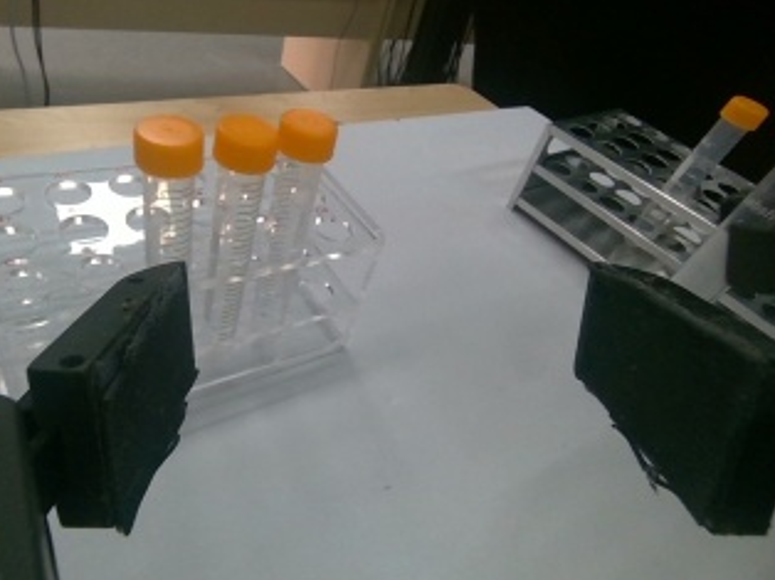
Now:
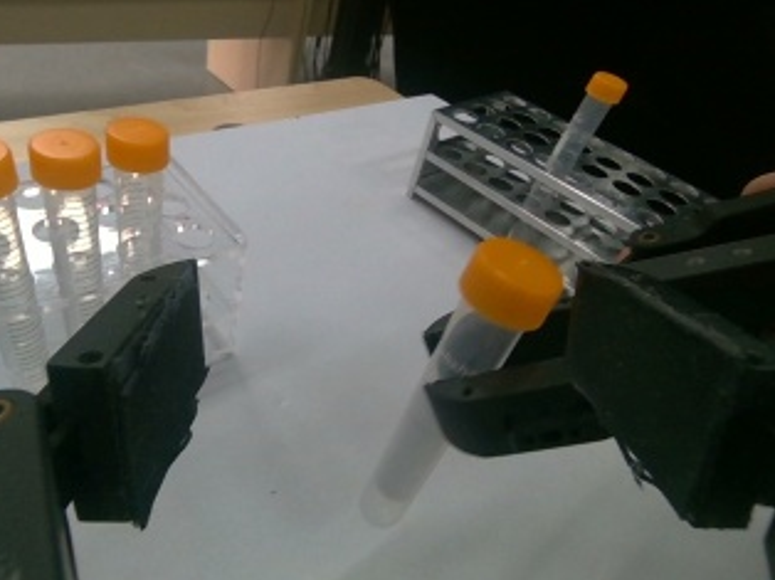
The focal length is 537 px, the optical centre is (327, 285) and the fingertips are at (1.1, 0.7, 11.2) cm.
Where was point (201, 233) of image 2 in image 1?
[337, 226]
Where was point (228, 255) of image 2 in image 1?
[362, 250]
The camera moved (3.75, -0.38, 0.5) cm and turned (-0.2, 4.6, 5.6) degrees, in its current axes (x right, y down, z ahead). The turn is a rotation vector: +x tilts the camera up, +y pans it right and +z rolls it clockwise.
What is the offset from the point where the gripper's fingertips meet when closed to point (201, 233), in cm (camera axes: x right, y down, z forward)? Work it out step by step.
Match in image 1: (337, 226)
Lens distortion: small
Corrected for the turn = (337, 226) rotated by (0.2, -4.6, -5.6) degrees = (288, 225)
Parallax in x = 288 - 201 = 87 px
Pixels from centre = 288 - 327 = -39 px
Depth = (focal length * move right - pixels from centre * move ahead) / parallax = (537 * 3.75 - (-39) * 0.5) / 87 = (2013.75 - (-19.5)) / 87 = 2033.25 / 87 = 23.4 cm
Right of the camera = (x - centre x) * depth / focal length = (201 - 327) * 23.4 / 537 = -5.5 cm
Down from the camera = (y - centre y) * depth / focal length = (233 - 285) * 23.4 / 537 = -2.3 cm
From the fingertips = (right, down, depth) - fingertips = (-5.5, -2.3, 23.4) - (1.1, 0.7, 11.2) = (-6.6, -3.0, 12.2) cm
Between the fingers? no
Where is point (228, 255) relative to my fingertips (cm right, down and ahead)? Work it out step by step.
Match in image 1: (362, 250)
Lens distortion: small
Corrected for the turn = (362, 250) rotated by (0.2, -4.6, -5.6) degrees = (315, 247)
Parallax in x = 315 - 228 = 87 px
Pixels from centre = 315 - 327 = -12 px
Depth = (focal length * move right - pixels from centre * move ahead) / parallax = (537 * 3.75 - (-12) * 0.5) / 87 = (2013.75 - (-6)) / 87 = 2019.75 / 87 = 23.2 cm
Right of the camera = (x - centre x) * depth / focal length = (228 - 327) * 23.2 / 537 = -4.3 cm
Down from the camera = (y - centre y) * depth / focal length = (255 - 285) * 23.2 / 537 = -1.3 cm
From the fingertips = (right, down, depth) - fingertips = (-4.3, -1.3, 23.2) - (1.1, 0.7, 11.2) = (-5.4, -2.0, 12.0) cm
Between the fingers? no
